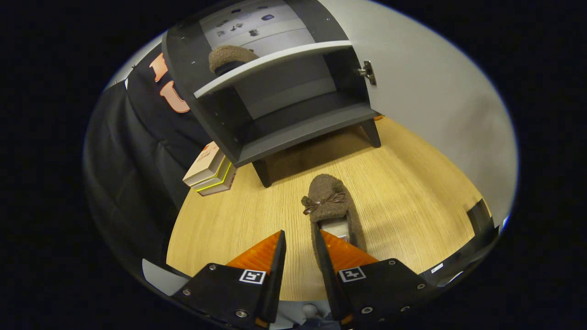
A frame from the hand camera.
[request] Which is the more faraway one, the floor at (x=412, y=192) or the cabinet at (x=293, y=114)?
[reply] Comparing the floor at (x=412, y=192) with the cabinet at (x=293, y=114), the object at greater depth is the cabinet.
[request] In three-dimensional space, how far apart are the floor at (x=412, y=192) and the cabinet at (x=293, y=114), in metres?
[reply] Taking depth into account, the floor at (x=412, y=192) and the cabinet at (x=293, y=114) are 0.372m apart.
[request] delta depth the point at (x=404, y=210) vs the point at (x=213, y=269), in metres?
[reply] The range offset of the point at (x=404, y=210) beyond the point at (x=213, y=269) is 0.141m.
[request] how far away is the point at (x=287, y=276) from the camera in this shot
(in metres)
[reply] The camera sees the point at (x=287, y=276) at a depth of 0.194m.
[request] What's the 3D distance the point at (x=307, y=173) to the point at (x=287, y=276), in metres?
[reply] Between the point at (x=307, y=173) and the point at (x=287, y=276), the distance is 0.272m.
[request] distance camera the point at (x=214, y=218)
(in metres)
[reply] The estimated depth of the point at (x=214, y=218) from the camera is 0.379m.
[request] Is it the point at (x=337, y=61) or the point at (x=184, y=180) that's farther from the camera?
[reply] Of the point at (x=337, y=61) and the point at (x=184, y=180), the one farther from the camera is the point at (x=184, y=180).
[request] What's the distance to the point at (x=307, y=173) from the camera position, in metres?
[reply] The point at (x=307, y=173) has a depth from the camera of 0.376m.
